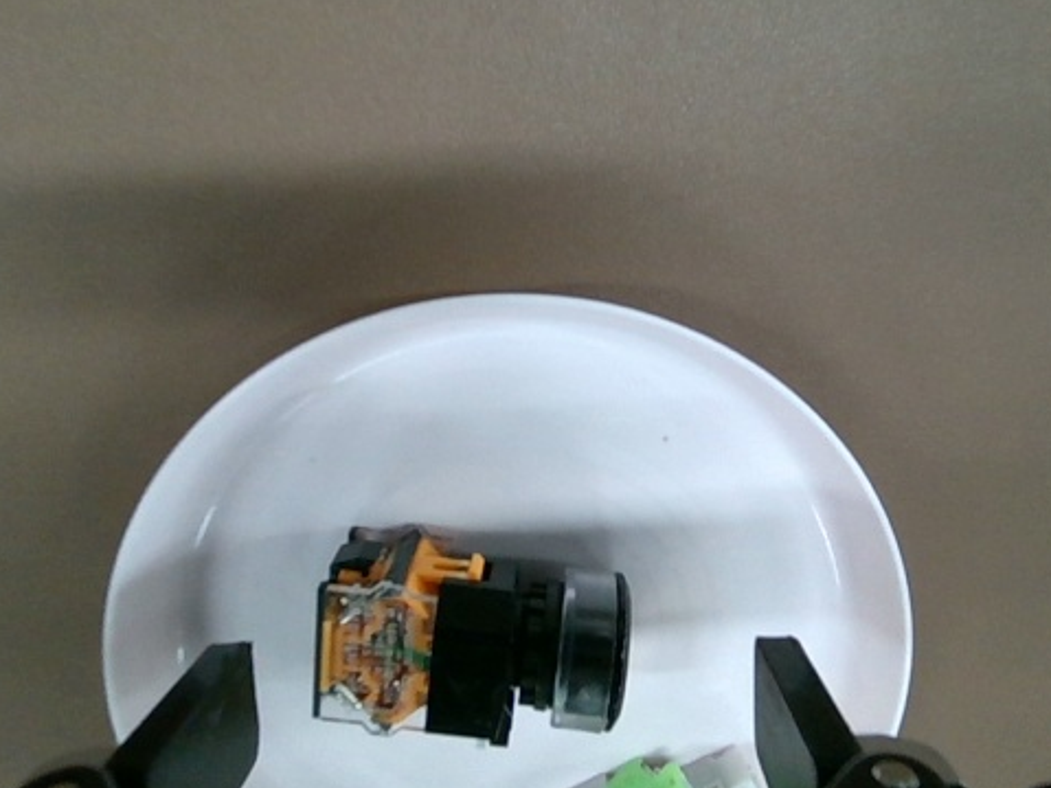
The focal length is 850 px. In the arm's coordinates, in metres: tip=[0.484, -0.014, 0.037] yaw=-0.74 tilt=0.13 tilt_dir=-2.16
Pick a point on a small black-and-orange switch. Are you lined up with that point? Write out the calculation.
Small black-and-orange switch: at (470, 639)
Spot straight below the gripper: (507, 598)
Offset right in the picture: about -0.008 m
Offset up in the picture: about -0.007 m
Picture right, in the arm's axes = (cos(yaw), sin(yaw)) = (cos(-0.74), sin(-0.74)) = (0.738, -0.674)
Picture up, in the arm's axes = (-sin(yaw), cos(yaw)) = (0.674, 0.738)
Move = offset right * picture right + offset up * picture up = -0.008 * (0.738, -0.674) + (-0.007) * (0.674, 0.738) = (-0.011, 0.000) m
Target = tip + move = (0.484, -0.014) + (-0.011, 0.000) = (0.473, -0.014) m
Length of the move = sqrt((-0.011)^2 + 0.000^2) = 0.011 m
Lined up (within 0.02 m)? 0.011 < 0.02, so yes
